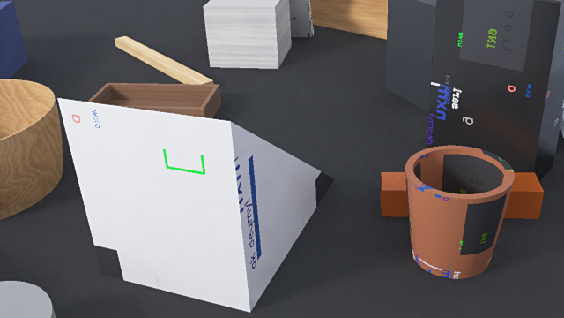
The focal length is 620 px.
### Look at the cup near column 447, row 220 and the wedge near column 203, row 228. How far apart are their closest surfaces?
5.1 cm

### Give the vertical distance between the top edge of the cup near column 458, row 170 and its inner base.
3.8 cm

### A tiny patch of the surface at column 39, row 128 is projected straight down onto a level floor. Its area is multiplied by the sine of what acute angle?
1 deg

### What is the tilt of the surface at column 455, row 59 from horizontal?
90 deg

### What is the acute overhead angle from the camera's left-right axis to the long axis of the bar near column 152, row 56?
53 deg

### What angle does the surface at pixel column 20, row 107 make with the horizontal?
84 deg

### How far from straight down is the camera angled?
61 deg

